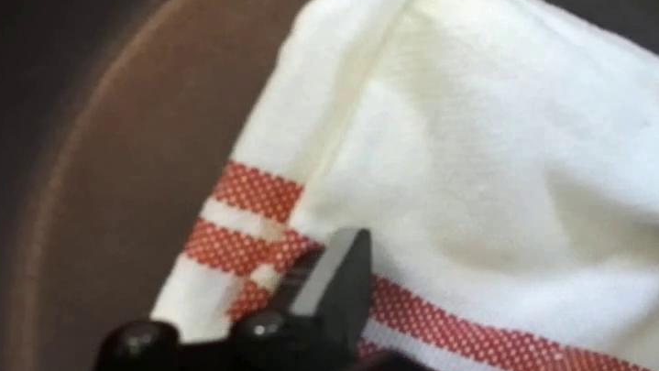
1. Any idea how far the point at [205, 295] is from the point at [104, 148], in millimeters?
around 47 millimeters
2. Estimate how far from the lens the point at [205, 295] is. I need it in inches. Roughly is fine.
around 6 inches
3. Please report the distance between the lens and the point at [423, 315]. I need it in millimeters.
around 154 millimeters
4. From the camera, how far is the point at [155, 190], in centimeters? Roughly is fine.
around 18 centimeters
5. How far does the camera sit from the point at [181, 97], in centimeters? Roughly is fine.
around 18 centimeters
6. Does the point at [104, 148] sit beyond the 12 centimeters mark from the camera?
yes
